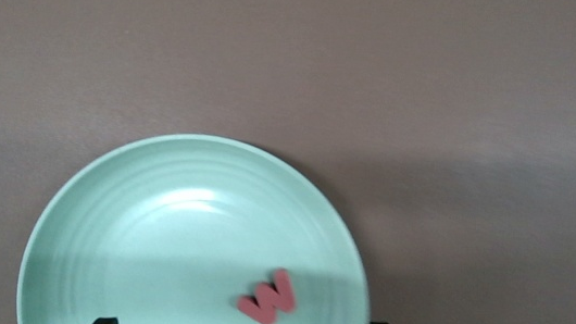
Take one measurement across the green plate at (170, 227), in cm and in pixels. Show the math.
Real size ≈ 19.7 cm
Opposite edges: (19, 287), (365, 287)
Size in the image = 365 − 19 = 346 px
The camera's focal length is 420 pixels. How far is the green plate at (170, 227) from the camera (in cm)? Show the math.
Depth = focal length × real size / size in the image = 420 × 19.7 / 346 = 23.9 cm
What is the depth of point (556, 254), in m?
0.255
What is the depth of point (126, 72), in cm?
25.9
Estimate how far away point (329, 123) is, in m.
0.257
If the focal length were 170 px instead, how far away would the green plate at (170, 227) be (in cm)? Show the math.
Depth = focal length × real size / size in the image = 170 × 19.7 / 346 = 9.7 cm
